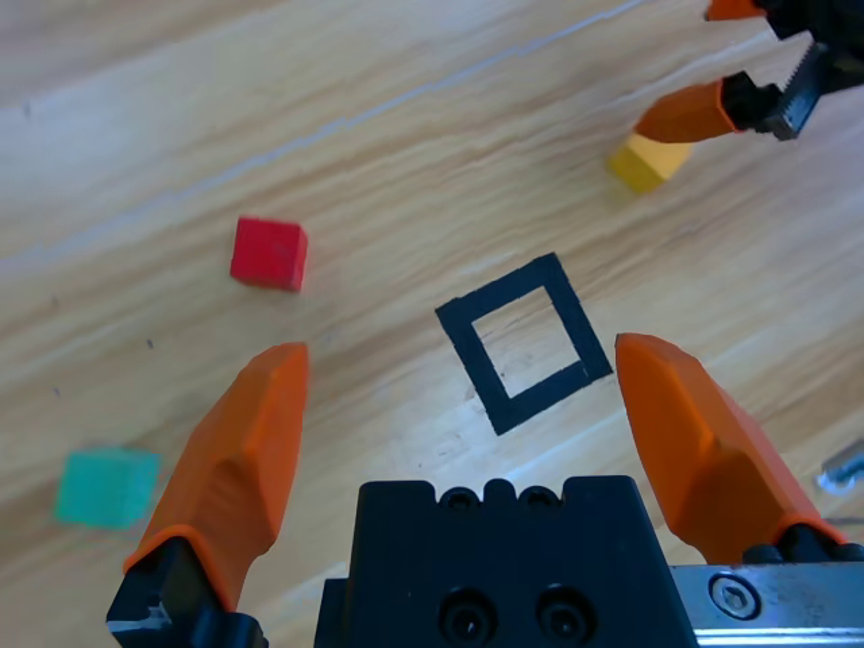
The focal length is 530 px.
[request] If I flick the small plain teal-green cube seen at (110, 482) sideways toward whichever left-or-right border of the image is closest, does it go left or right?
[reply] Left.
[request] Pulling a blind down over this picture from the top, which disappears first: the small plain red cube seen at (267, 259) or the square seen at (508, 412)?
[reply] The small plain red cube.
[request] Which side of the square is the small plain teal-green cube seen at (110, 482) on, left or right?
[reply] Left.
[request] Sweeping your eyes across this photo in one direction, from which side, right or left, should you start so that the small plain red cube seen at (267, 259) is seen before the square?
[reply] Left.
